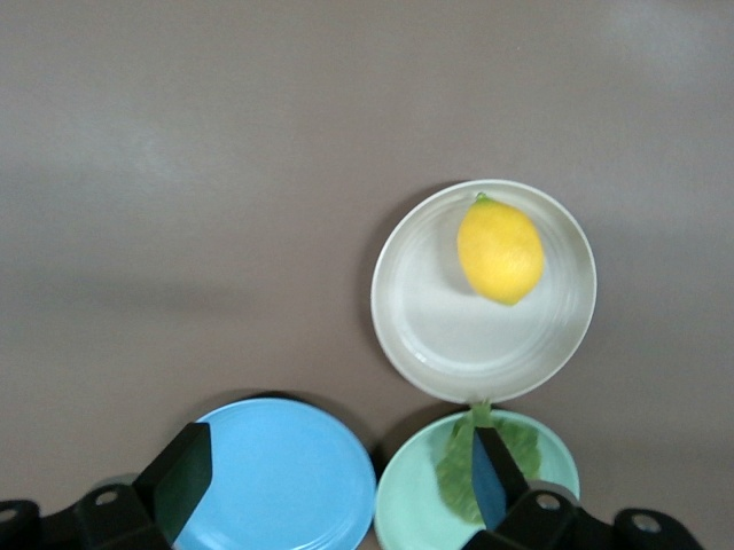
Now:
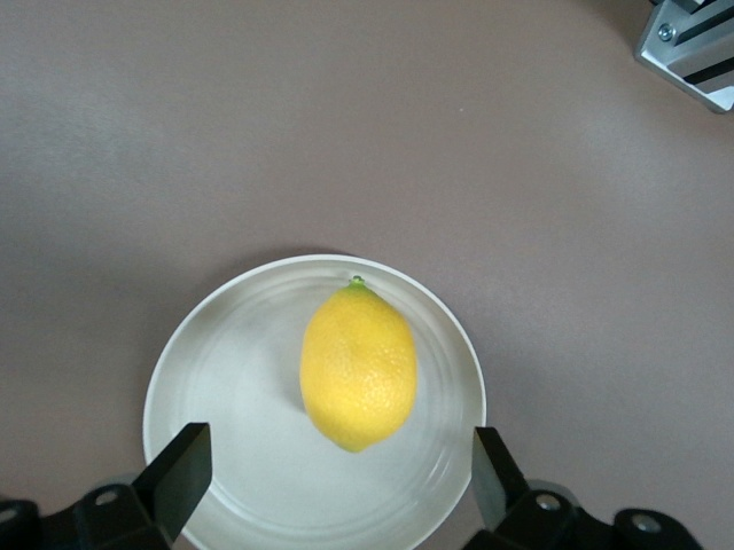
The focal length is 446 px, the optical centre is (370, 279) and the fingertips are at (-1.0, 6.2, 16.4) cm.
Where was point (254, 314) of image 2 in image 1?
[415, 241]
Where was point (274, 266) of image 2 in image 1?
[424, 204]
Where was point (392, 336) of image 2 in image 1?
[519, 222]
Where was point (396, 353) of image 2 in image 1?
[525, 232]
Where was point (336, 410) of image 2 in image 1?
[497, 278]
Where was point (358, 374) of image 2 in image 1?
[506, 252]
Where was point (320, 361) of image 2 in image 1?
[478, 251]
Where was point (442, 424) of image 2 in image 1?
[563, 278]
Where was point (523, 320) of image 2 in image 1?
[605, 188]
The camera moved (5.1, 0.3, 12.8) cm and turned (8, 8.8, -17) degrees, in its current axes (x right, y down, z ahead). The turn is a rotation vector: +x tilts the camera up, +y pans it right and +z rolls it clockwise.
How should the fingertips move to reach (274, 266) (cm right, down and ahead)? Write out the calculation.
Same point in image 1: (424, 204)
Lens distortion: small
With the camera's turn undone = (424, 204) rotated by (-8, -8.8, 17) degrees = (366, 275)
Disparity in x = 366 − 274 = 92 px
Pixels from centre = 366 − 370 = -4 px
Depth = (focal length × move right − pixels from centre × move ahead) / disparity = (446 × 5.1 − (-4) × 12.8) / 92 = (2274.6 − (-51.2)) / 92 = 2325.8 / 92 = 25.3 cm
Right of the camera = (x − centre x) × depth / focal length = (274 − 370) × 25.3 / 446 = -5.4 cm
Down from the camera = (y − centre y) × depth / focal length = (266 − 279) × 25.3 / 446 = -0.7 cm
From the fingertips = (right, down, depth) − fingertips = (-5.4, -0.7, 25.3) − (-1.0, 6.2, 16.4) = (-4.4, -6.9, 8.9) cm
Between the fingers? no
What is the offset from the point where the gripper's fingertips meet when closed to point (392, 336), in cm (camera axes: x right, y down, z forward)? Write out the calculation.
Same point in image 1: (519, 222)
Lens distortion: small
With the camera's turn undone = (519, 222) rotated by (-8, -8.8, 17) degrees = (447, 319)
Disparity in x = 447 − 392 = 55 px
Pixels from centre = 447 − 370 = 77 px
Depth = (focal length × move right − pixels from centre × move ahead) / disparity = (446 × 5.1 − 77 × 12.8) / 55 = (2274.6 − 985.6) / 55 = 1289 / 55 = 23.4 cm
Right of the camera = (x − centre x) × depth / focal length = (392 − 370) × 23.4 / 446 = 1.2 cm
Down from the camera = (y − centre y) × depth / focal length = (336 − 279) × 23.4 / 446 = 3.0 cm
From the fingertips = (right, down, depth) − fingertips = (1.2, 3.0, 23.4) − (-1.0, 6.2, 16.4) = (2.2, -3.2, 7.0) cm
Between the fingers? no
